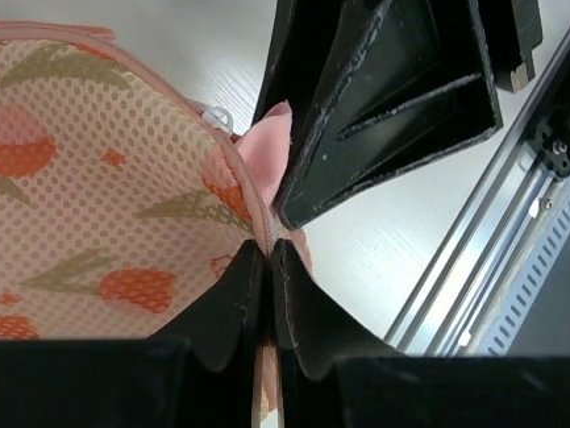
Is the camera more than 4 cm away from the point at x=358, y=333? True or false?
true
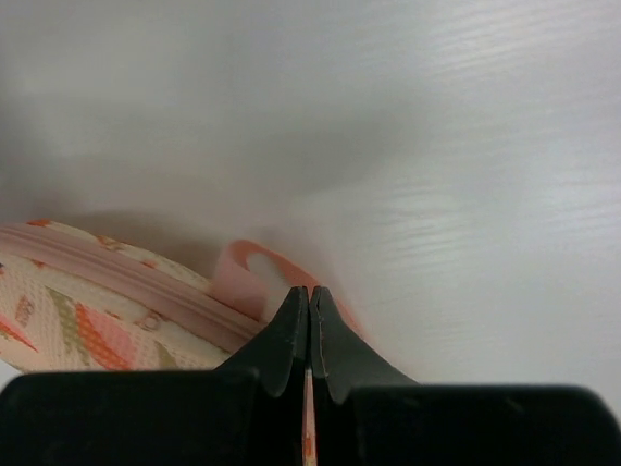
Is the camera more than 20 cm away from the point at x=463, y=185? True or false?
false
